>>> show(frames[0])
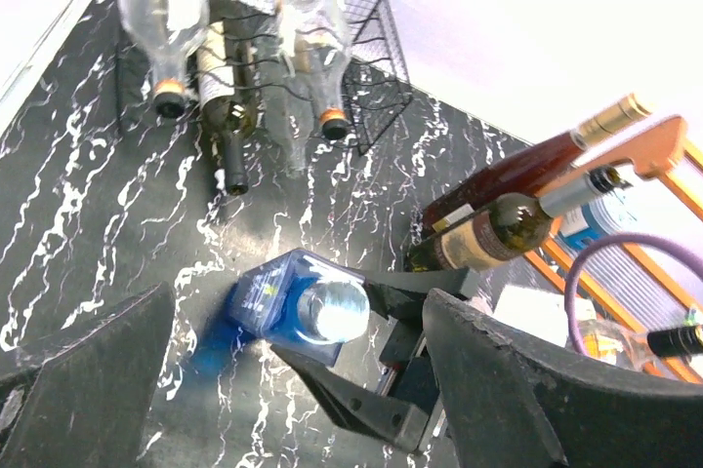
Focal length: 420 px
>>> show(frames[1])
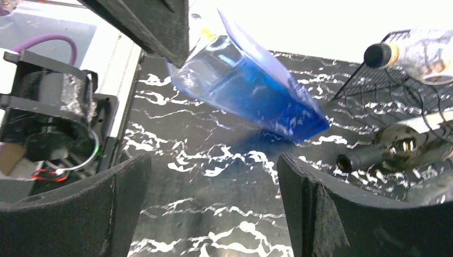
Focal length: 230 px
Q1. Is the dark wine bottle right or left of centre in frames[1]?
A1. Right

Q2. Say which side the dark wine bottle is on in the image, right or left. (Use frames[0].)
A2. Right

